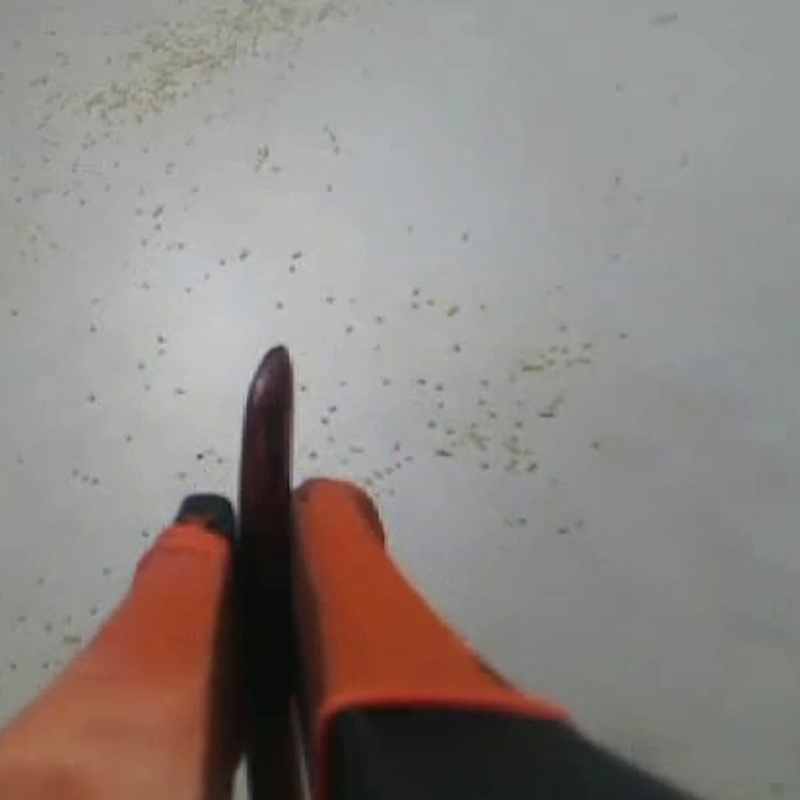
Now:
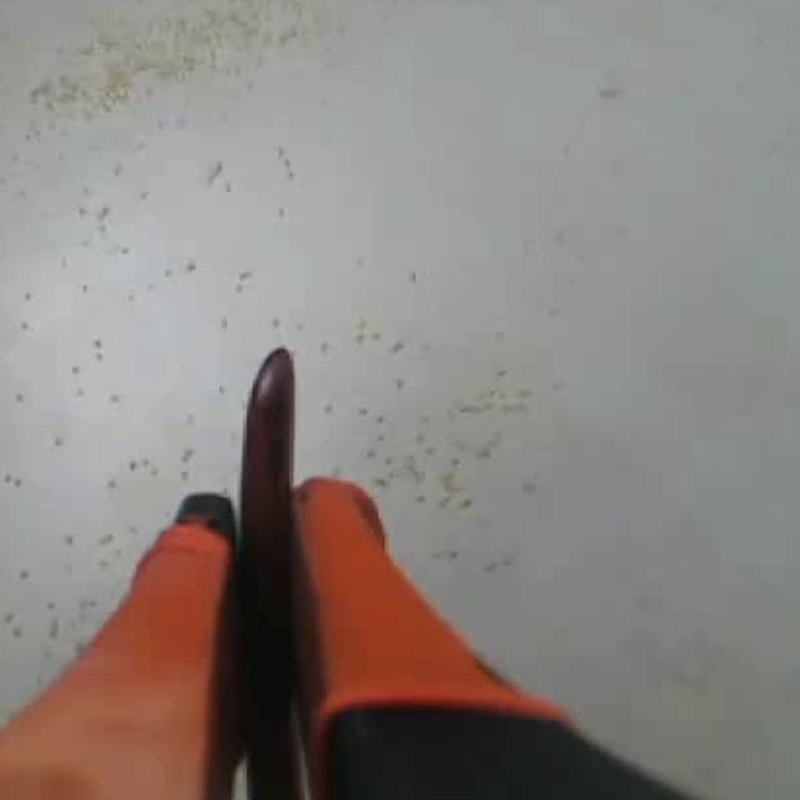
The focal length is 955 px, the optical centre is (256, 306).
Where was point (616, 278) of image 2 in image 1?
[680, 215]
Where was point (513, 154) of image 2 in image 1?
[563, 98]
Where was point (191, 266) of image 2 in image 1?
[244, 253]
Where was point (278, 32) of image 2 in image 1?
[317, 7]
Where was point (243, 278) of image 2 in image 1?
[295, 259]
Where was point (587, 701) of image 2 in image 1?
[668, 658]
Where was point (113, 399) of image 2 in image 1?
[178, 391]
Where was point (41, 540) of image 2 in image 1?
[120, 535]
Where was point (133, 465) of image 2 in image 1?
[199, 454]
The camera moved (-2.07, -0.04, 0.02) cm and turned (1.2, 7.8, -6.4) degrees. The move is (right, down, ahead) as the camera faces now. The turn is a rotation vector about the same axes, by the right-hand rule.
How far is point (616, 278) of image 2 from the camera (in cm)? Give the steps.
In image 1: (680, 215)
Lens distortion: small
With the camera's turn undone = (680, 215) rotated by (-1.2, -7.8, 6.4) degrees = (538, 277)
Parallax in x = 538 - 616 = -78 px
Pixels from centre = 538 - 256 = 282 px
Depth = (focal length * move right - pixels from centre * move ahead) / parallax = (955 * (-2.07) - 282 * 0.02) / (-78) = (-1976.85 - 5.64) / (-78) = -1982.49 / (-78) = 25.4 cm
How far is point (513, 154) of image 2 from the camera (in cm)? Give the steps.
In image 1: (563, 98)
Lens distortion: small
With the camera's turn undone = (563, 98) rotated by (-1.2, -7.8, 6.4) degrees = (443, 153)
Parallax in x = 443 - 513 = -70 px
Pixels from centre = 443 - 256 = 187 px
Depth = (focal length * move right - pixels from centre * move ahead) / parallax = (955 * (-2.07) - 187 * 0.02) / (-70) = (-1976.85 - 3.74) / (-70) = -1980.59 / (-70) = 28.3 cm
